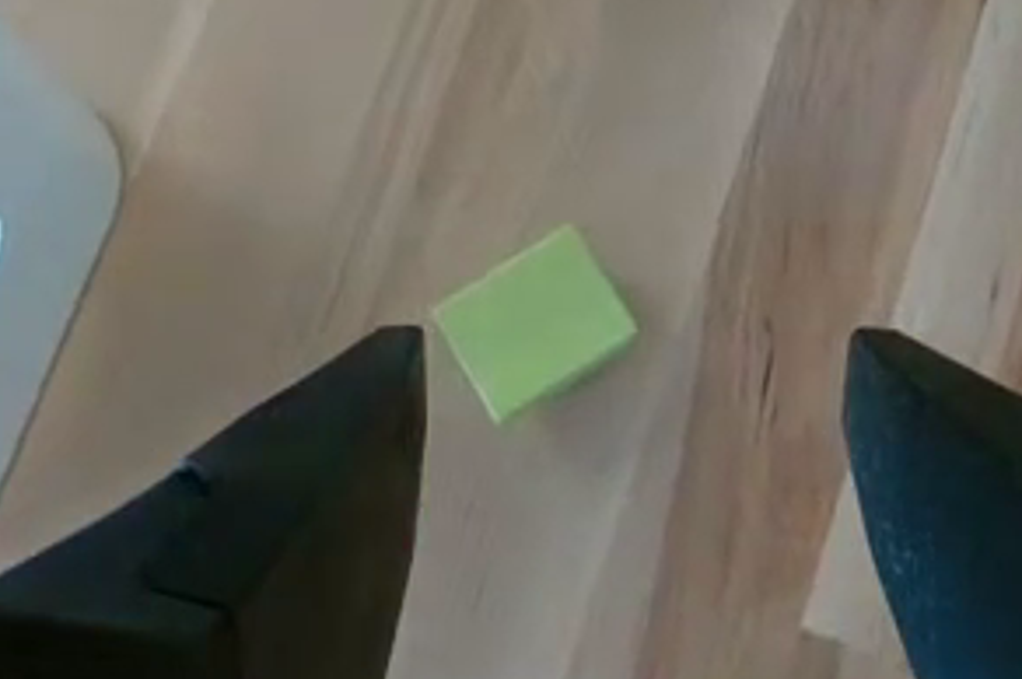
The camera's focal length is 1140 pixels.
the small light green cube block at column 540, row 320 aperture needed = 3.6cm
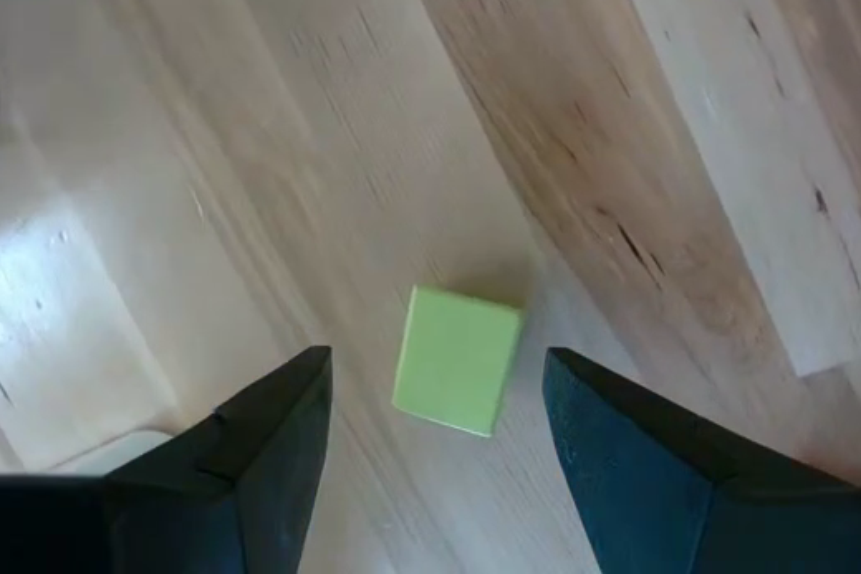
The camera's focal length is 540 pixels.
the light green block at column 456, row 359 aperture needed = 2.9cm
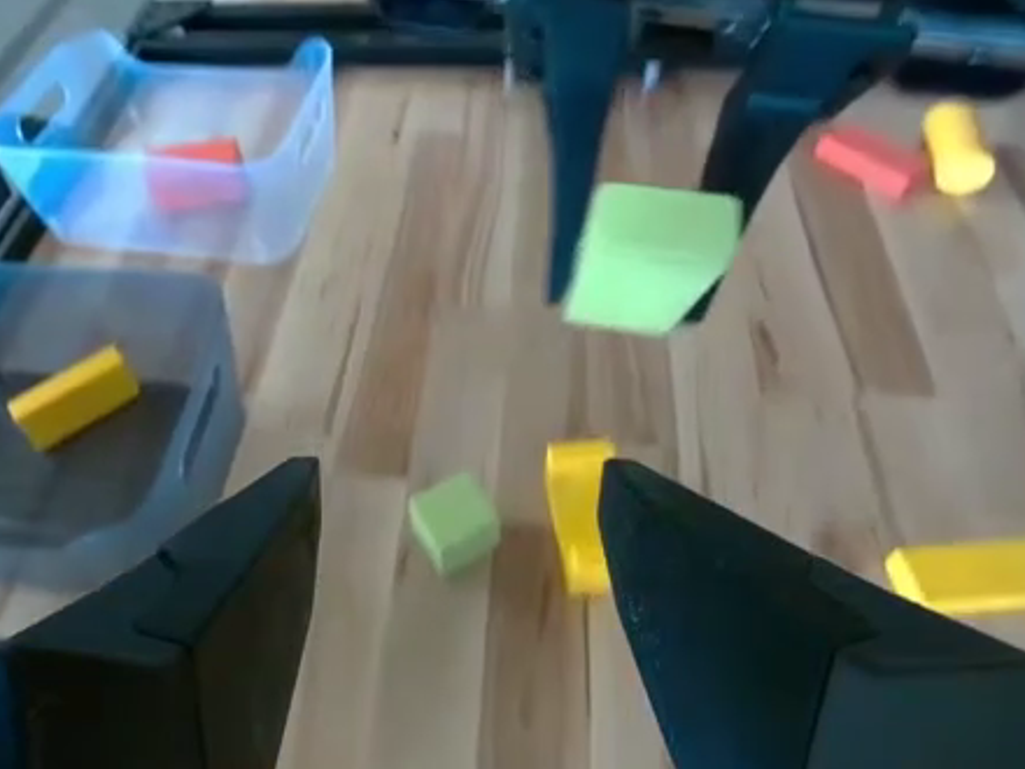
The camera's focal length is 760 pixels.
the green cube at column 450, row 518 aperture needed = 3.8cm
